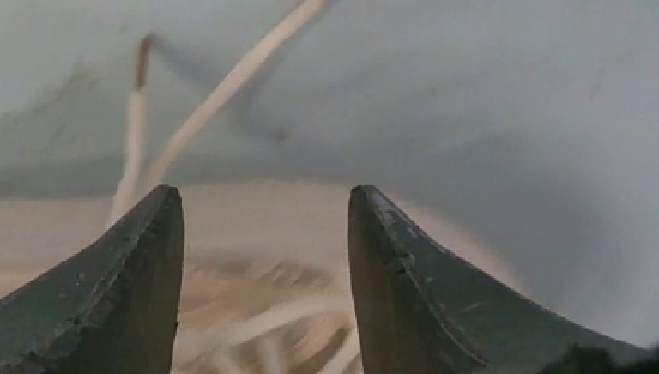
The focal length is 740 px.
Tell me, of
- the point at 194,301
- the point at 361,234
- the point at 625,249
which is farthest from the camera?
the point at 625,249

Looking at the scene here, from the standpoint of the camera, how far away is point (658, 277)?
0.921 ft

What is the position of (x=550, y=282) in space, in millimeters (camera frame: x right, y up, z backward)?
(79, -34, -280)

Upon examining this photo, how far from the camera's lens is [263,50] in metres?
0.244

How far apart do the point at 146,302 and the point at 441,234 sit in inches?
6.63

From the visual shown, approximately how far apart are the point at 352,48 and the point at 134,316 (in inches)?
6.14

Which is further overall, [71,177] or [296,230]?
[71,177]

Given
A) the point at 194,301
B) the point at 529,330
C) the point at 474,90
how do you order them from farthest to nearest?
the point at 474,90, the point at 194,301, the point at 529,330

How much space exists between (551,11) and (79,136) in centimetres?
16.5

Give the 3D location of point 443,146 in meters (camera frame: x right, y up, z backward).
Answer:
(0.038, 0.014, -0.259)

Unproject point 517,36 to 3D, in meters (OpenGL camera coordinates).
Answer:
(0.061, 0.050, -0.245)

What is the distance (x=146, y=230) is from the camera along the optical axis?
11.8 cm

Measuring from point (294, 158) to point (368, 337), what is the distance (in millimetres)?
125

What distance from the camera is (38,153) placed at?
0.255 m

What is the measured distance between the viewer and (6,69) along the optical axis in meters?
0.243

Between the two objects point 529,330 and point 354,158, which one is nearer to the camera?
point 529,330

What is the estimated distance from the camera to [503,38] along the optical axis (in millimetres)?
245

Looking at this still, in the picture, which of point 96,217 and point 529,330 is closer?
point 529,330

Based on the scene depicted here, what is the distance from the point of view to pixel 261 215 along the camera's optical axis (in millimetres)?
242

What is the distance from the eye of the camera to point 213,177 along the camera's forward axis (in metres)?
0.260

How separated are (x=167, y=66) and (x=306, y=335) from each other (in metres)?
0.099

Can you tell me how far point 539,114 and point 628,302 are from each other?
0.082 m

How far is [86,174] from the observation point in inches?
10.19
